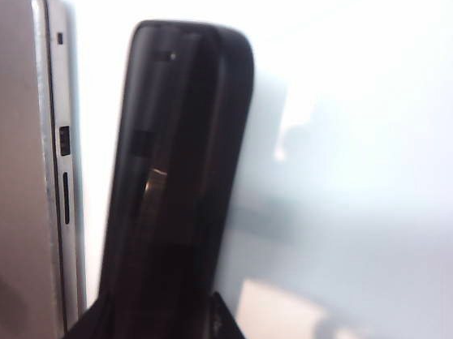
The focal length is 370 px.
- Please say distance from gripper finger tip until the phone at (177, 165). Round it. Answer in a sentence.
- The phone at (177, 165) lies roughly 2 in from the fingertips.
